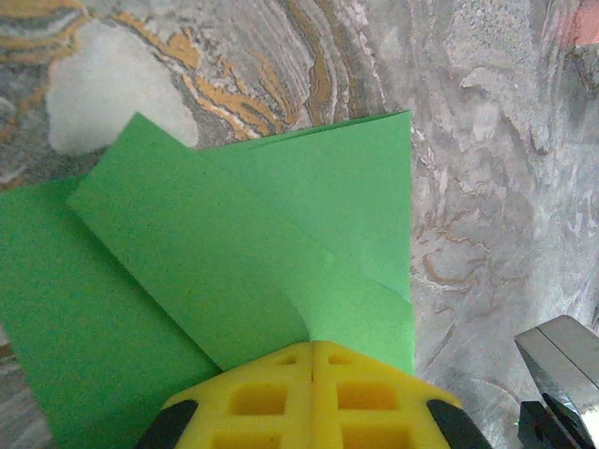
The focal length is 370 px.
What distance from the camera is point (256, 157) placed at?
7.1 centimetres

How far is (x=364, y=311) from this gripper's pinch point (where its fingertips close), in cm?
2.0

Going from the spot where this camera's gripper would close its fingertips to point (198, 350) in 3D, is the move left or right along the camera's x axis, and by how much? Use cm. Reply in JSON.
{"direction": "left", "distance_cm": 2.1}

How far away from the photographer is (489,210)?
0.533ft

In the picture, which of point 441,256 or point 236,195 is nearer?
point 236,195

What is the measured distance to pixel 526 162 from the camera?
185 mm

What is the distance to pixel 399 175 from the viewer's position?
10.4 centimetres

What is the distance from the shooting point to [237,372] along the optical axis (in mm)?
74

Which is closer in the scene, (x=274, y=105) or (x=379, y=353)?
(x=274, y=105)

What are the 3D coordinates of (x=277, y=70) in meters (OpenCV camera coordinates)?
(-0.005, -0.030, 0.071)

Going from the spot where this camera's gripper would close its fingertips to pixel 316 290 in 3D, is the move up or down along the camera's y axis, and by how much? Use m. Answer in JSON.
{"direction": "up", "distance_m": 0.020}

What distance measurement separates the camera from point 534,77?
17.0 centimetres

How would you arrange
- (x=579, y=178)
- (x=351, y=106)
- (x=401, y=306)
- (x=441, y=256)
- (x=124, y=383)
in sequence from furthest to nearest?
(x=579, y=178) → (x=441, y=256) → (x=401, y=306) → (x=351, y=106) → (x=124, y=383)

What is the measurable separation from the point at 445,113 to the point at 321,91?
0.191 feet

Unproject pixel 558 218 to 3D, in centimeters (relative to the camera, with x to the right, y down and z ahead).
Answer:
(17.9, -0.5, 25.6)

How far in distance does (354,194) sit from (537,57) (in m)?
0.140

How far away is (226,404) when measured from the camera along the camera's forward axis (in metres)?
0.064

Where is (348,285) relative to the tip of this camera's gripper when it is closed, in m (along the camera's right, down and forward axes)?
(0.010, -0.020, 0.000)

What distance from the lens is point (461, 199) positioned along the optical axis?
0.141 meters

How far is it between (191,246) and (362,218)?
48 mm

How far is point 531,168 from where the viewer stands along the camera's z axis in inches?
7.56

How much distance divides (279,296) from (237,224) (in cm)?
1.9

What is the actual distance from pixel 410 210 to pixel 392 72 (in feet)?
0.132

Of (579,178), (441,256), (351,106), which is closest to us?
(351,106)

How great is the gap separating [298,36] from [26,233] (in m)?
0.058

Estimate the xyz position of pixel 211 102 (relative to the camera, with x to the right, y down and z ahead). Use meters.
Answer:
(-0.016, -0.021, 0.063)

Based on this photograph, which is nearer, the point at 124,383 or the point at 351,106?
the point at 124,383
